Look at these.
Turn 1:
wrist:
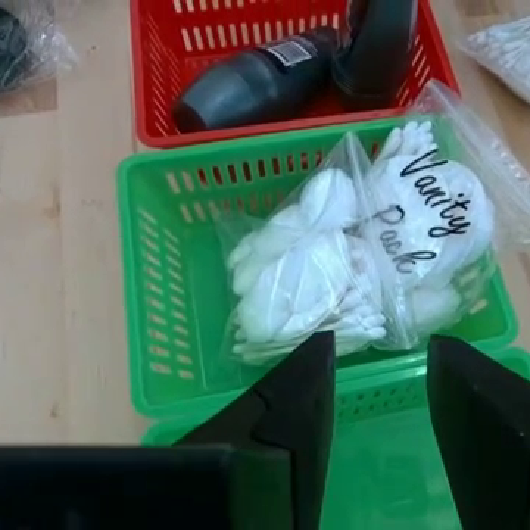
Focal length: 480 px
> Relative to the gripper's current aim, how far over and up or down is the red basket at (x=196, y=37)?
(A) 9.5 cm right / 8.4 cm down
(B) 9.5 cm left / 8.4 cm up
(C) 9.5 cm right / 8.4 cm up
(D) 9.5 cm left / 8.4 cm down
B
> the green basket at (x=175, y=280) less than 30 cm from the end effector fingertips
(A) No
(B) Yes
B
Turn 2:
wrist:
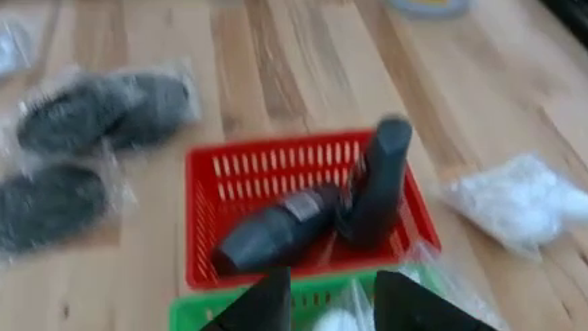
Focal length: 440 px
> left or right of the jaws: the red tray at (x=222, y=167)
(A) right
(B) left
B
